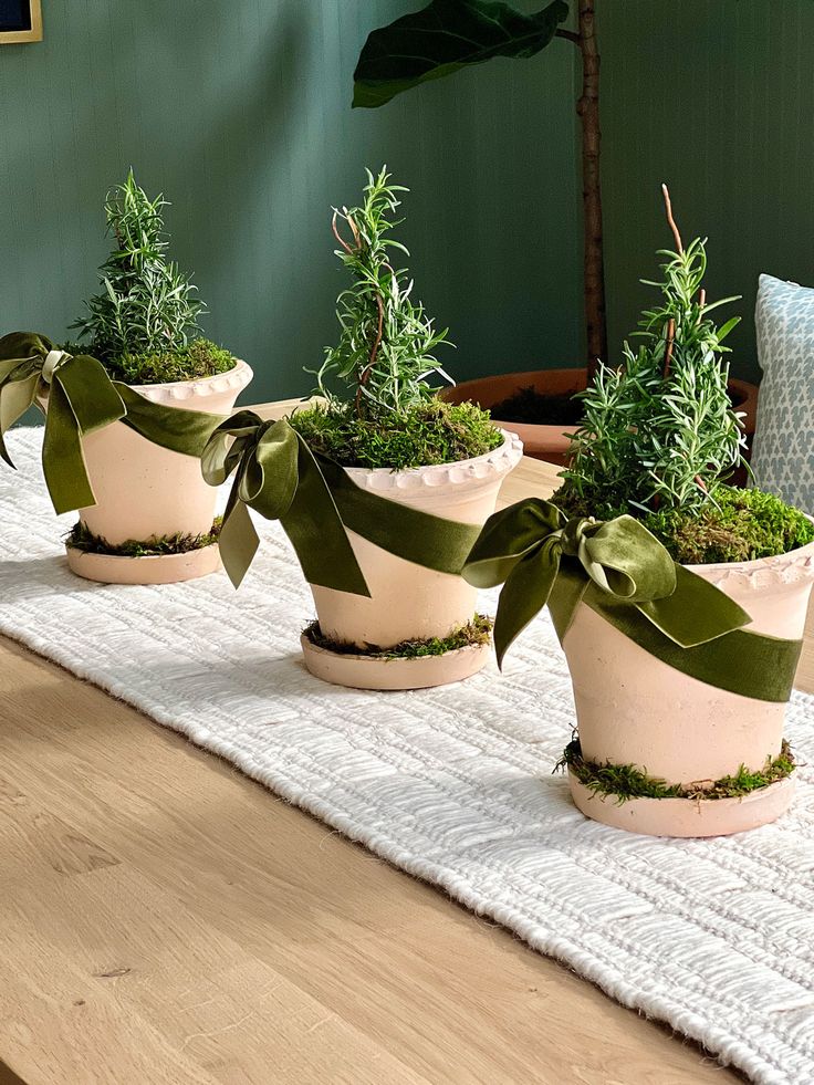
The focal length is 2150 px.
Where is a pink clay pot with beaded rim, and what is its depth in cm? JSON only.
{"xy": [407, 581], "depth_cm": 126.3}
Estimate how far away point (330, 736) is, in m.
1.218
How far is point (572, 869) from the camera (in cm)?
106.0
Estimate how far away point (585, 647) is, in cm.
108.7
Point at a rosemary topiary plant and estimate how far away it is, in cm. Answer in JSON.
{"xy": [386, 357], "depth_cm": 125.8}
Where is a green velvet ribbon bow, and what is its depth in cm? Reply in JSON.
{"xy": [625, 597], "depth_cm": 103.7}
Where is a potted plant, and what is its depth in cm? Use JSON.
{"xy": [372, 479], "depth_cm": 122.8}
